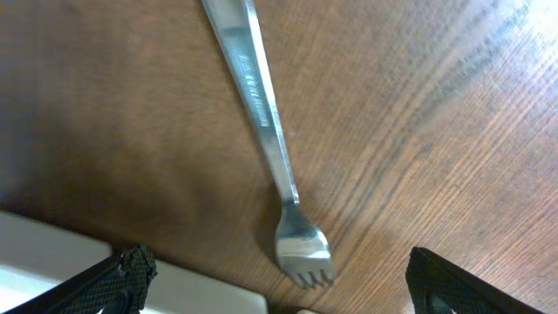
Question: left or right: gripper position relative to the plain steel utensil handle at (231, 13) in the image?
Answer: right

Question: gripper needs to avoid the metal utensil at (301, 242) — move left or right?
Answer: left

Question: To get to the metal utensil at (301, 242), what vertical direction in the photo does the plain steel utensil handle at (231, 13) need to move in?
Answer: down

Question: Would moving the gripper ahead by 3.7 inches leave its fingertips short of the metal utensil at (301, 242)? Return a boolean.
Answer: false

